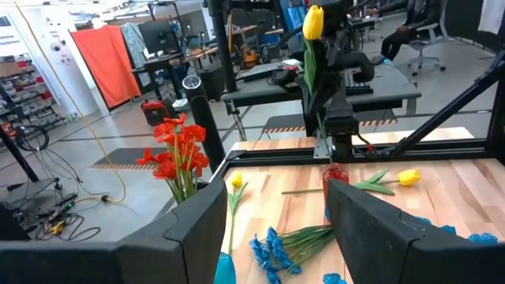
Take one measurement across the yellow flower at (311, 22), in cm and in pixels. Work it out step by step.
Actual span ~ 3.1 cm
Endpoints: (304, 22), (323, 22)
Span in pixels = 323 - 304 = 19 px
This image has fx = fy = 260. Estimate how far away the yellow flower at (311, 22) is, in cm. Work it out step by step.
Distance = focal length * actual span / span in pixels = 260 * 3.1 / 19 = 42.4 cm
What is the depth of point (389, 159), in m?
0.700
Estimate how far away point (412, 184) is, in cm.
60.5
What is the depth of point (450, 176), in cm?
60.2
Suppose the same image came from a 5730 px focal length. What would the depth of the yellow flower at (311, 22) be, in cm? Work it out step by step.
Distance = focal length * actual span / span in pixels = 5730 * 3.1 / 19 = 934.9 cm
